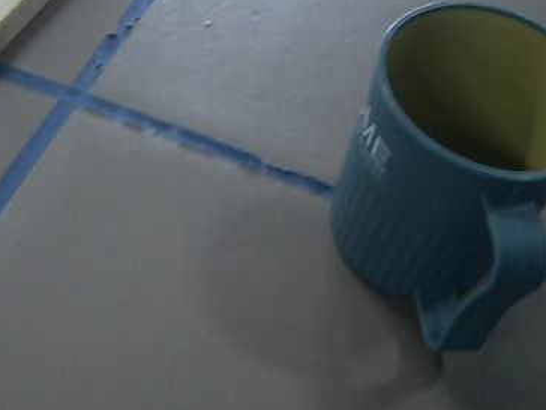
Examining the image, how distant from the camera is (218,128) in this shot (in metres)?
0.34

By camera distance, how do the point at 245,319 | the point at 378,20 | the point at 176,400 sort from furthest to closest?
the point at 378,20
the point at 245,319
the point at 176,400

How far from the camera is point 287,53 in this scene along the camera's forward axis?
1.238 ft

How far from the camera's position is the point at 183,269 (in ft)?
0.97

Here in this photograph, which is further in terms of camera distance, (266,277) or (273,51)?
(273,51)

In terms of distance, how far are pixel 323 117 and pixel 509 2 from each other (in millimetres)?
160

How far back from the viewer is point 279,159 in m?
0.34

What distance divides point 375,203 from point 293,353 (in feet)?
0.23

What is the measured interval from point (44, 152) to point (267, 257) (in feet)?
0.38

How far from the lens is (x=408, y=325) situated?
29.5 centimetres

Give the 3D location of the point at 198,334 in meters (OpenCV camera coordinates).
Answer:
(-0.030, 0.051, 0.280)

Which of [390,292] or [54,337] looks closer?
[54,337]

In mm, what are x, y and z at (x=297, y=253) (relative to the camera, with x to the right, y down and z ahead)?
(11, 21, 307)

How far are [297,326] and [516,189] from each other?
0.347ft

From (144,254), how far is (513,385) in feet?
0.52

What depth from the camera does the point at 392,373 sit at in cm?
28.2

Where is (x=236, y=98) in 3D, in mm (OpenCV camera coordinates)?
(-19, -54, 354)

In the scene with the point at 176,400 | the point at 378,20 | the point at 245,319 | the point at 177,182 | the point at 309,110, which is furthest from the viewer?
the point at 378,20

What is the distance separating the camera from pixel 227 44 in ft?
1.23

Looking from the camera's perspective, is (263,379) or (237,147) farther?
(237,147)

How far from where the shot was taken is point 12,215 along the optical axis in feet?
0.98

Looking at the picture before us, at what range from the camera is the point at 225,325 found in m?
0.28

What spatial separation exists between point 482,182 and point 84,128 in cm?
18.9
